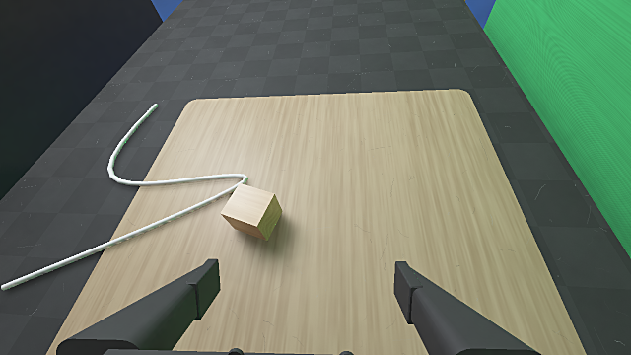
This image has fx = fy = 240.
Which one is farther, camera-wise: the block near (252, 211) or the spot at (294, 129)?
The spot at (294, 129).
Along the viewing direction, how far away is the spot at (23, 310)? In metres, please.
0.231 m.
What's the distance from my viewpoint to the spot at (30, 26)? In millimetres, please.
468 mm.
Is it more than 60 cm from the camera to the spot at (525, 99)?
No.
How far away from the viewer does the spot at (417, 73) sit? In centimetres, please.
37.7 cm.
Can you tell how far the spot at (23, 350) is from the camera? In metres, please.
0.211 m.
